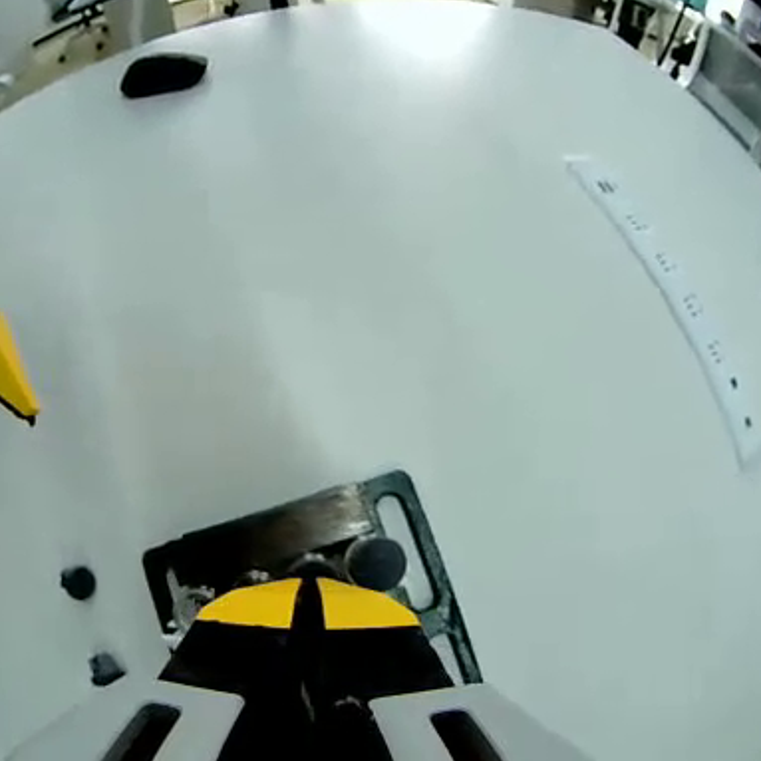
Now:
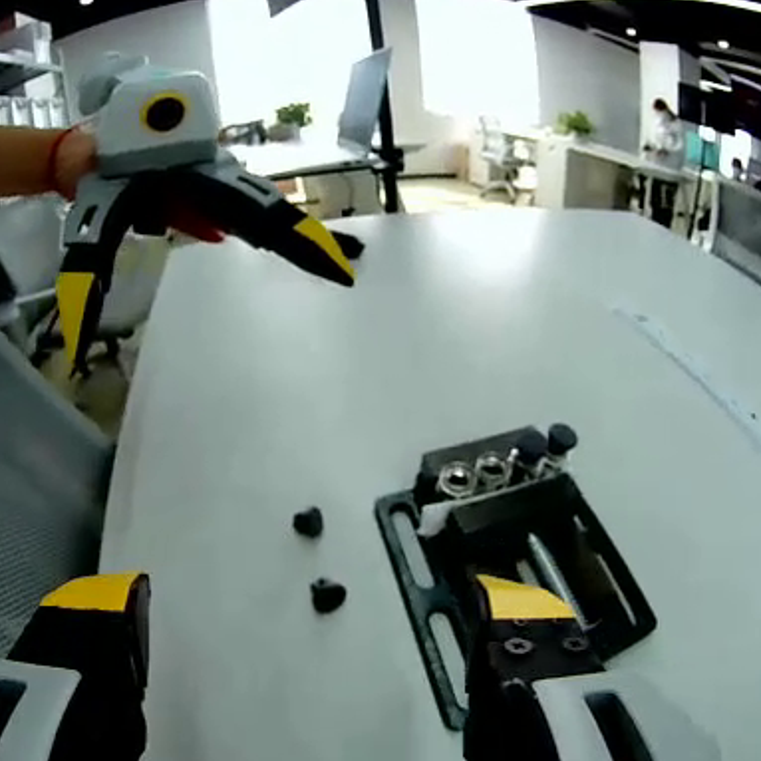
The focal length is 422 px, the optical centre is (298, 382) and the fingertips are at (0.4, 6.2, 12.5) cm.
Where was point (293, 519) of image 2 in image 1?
[61, 578]
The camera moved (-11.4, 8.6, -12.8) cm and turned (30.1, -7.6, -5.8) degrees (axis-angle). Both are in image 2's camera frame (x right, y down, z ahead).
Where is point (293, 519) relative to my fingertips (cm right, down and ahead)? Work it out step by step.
In image 1: (61, 578)
Lens distortion: too large to triangulate
Depth by eye ≈ 24.6 cm
Right of the camera ≈ -0.3 cm
Down from the camera ≈ 8.3 cm
Offset = (right, down, depth) - fingertips = (-0.3, 8.3, 24.6) - (0.4, 6.2, 12.5) = (-0.7, 2.1, 12.1) cm
Would closing now pinch that exact spot? no
